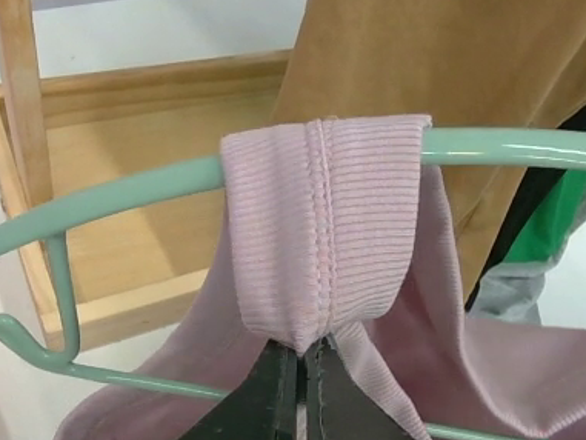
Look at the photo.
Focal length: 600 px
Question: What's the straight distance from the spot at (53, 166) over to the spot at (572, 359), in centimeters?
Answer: 47.2 centimeters

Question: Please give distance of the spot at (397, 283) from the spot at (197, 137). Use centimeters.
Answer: 50.2 centimeters

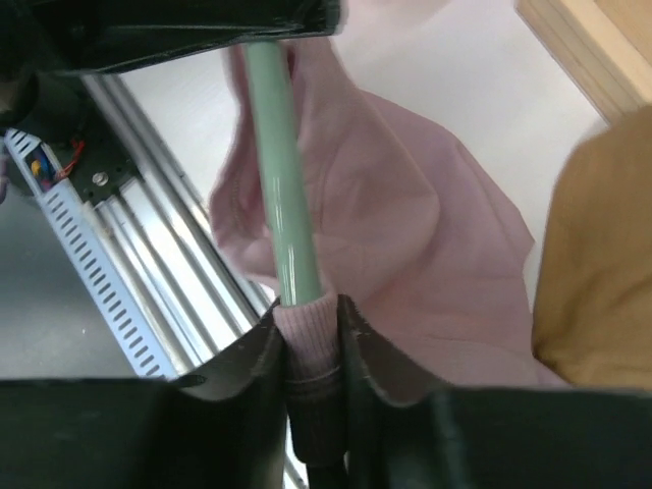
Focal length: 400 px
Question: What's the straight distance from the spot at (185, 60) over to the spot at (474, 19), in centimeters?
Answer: 28.0 centimeters

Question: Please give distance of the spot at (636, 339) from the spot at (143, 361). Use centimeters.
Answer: 41.0 centimeters

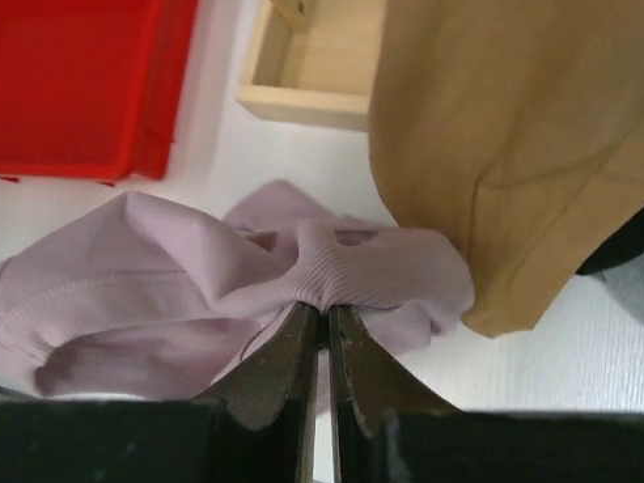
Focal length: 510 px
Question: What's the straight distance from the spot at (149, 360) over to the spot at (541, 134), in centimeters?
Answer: 24.6 centimeters

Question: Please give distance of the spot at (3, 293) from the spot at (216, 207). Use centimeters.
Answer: 30.4 centimeters

